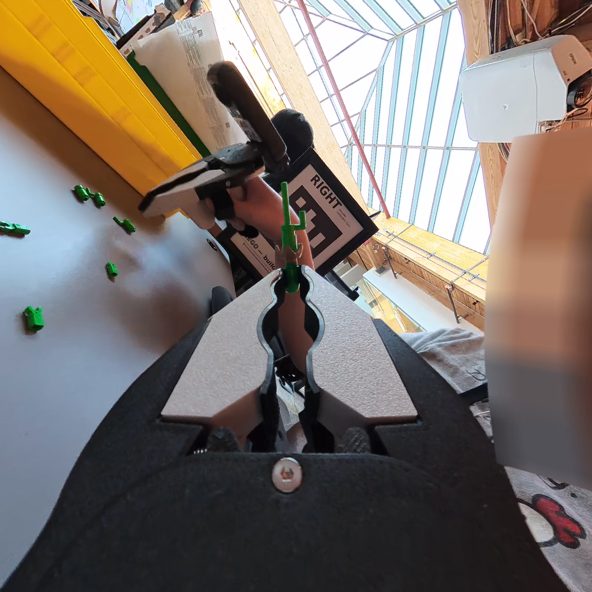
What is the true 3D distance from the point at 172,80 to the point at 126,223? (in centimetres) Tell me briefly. About 53.6 cm, straight-line.
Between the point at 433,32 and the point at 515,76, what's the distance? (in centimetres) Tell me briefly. Approximately 398.0 cm.
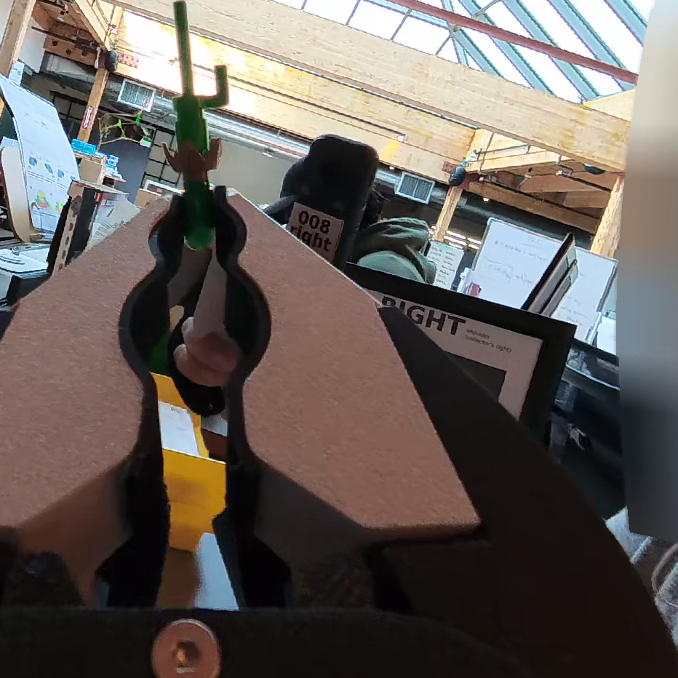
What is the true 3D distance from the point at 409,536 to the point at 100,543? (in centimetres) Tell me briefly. About 3.6 cm, straight-line.
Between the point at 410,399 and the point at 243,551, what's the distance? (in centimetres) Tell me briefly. Approximately 44.8 cm.
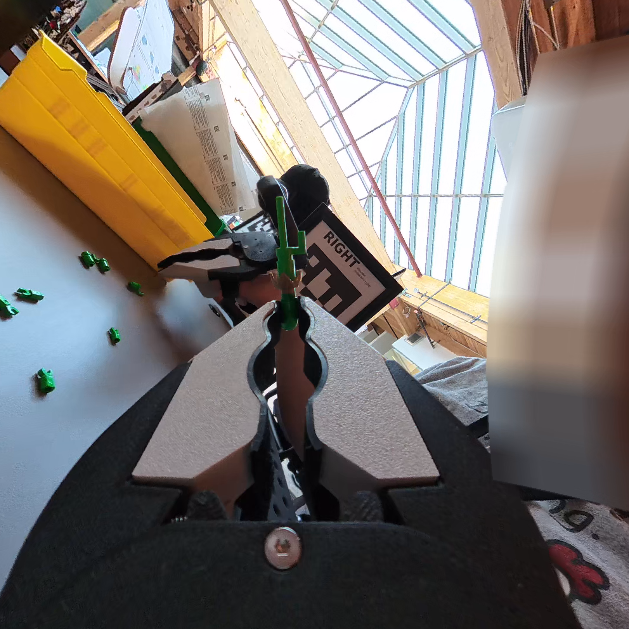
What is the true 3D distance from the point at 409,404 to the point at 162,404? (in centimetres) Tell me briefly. About 6.4 cm, straight-line.
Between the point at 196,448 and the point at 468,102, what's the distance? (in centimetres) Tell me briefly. Approximately 628.2 cm.
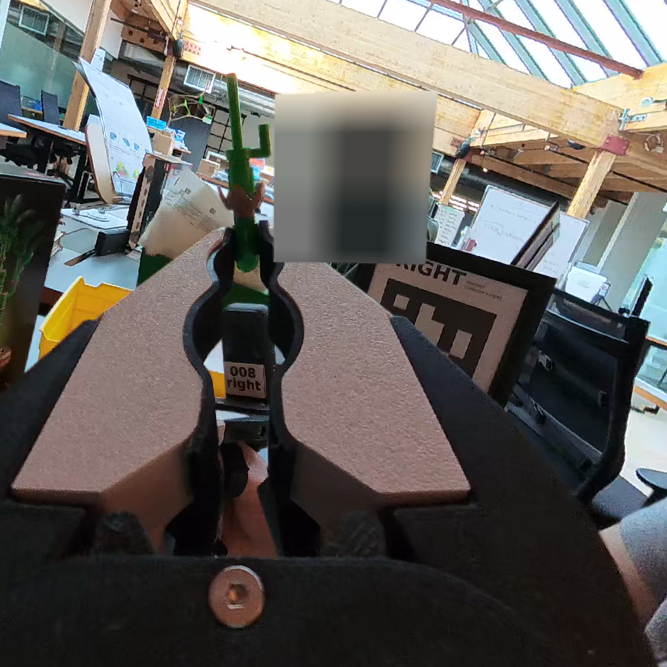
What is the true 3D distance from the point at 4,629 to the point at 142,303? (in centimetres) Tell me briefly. About 6.0 cm, straight-line.
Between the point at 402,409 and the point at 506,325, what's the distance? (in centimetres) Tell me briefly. Approximately 62.9 cm.
